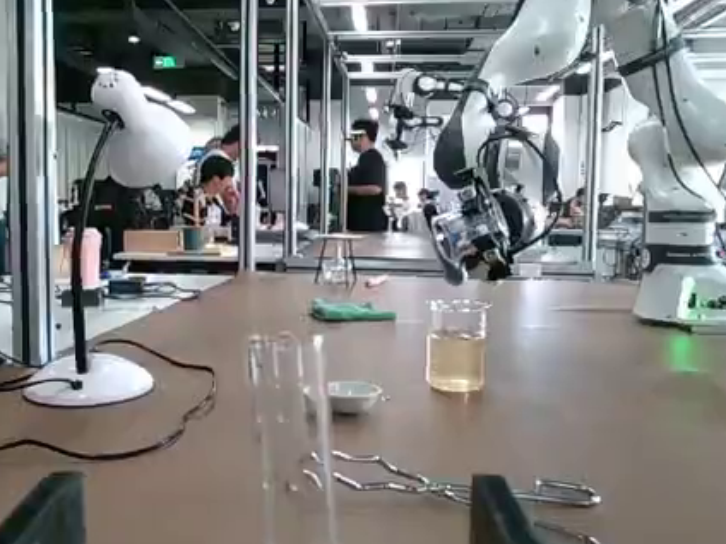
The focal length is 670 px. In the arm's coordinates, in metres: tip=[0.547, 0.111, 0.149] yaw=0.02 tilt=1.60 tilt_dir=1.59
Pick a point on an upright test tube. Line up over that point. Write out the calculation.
Upright test tube: pixel (291, 498)
Going straight down, the gripper lands: below the image
Gap right in the image ≈ -0.011 m
Gap up in the image ≈ 0.251 m
Image right, in the arm's axes = (cos(yaw), sin(yaw)) = (cos(0.02), sin(0.02)) = (1.000, 0.020)
Image up, in the arm's axes = (-sin(yaw), cos(yaw)) = (-0.020, 1.000)
Move = gap right · image right + gap up · image up = -0.011 · (1.000, 0.020) + 0.251 · (-0.020, 1.000) = (-0.016, 0.251) m
Target = tip + move = (0.547, 0.111) + (-0.016, 0.251) = (0.531, 0.362) m
Length of the move = √((-0.016)² + 0.251²) = 0.252 m
Lined up already (within 0.02 m)? 0.252 ≥ 0.02, so no
